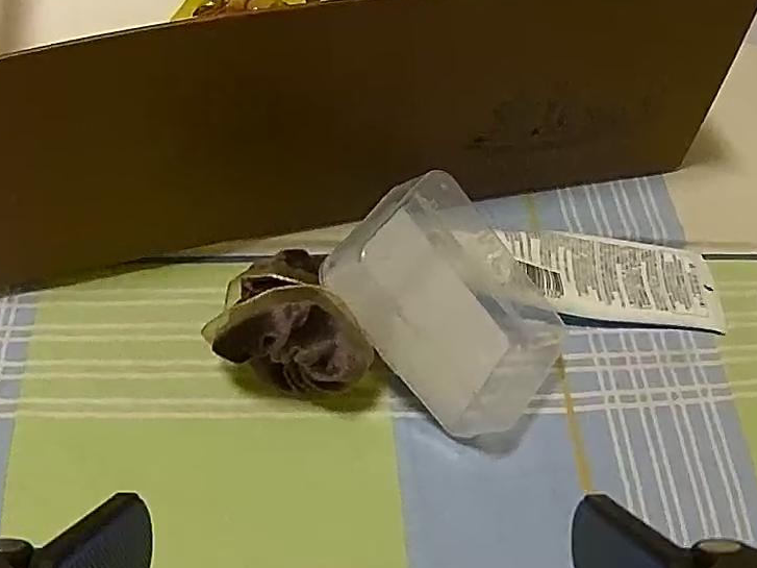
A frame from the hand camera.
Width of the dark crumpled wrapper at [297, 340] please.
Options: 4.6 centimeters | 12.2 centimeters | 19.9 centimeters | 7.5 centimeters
4.6 centimeters
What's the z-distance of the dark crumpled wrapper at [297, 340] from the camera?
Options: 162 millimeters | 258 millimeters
258 millimeters
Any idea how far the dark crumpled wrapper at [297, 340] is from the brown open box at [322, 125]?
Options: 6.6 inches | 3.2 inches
3.2 inches
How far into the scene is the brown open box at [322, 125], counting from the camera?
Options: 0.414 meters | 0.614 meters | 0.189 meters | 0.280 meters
0.280 meters
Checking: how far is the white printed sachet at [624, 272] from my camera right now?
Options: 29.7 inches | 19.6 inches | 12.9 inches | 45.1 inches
12.9 inches
